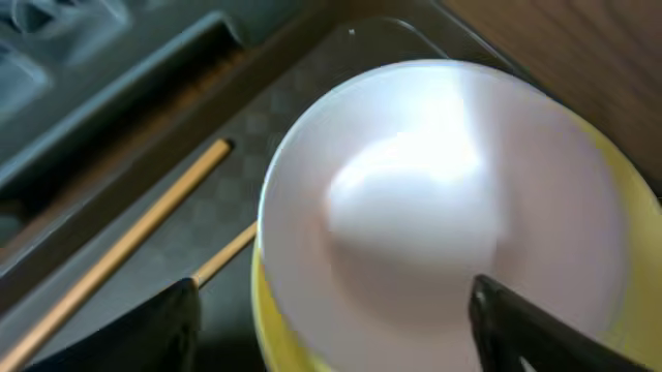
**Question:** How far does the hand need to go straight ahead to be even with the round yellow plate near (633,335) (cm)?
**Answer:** Around 3.4 centimetres to go.

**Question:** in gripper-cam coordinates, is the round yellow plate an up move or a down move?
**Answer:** Down, in the camera frame.

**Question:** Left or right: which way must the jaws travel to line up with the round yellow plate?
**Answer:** Right, that's it.

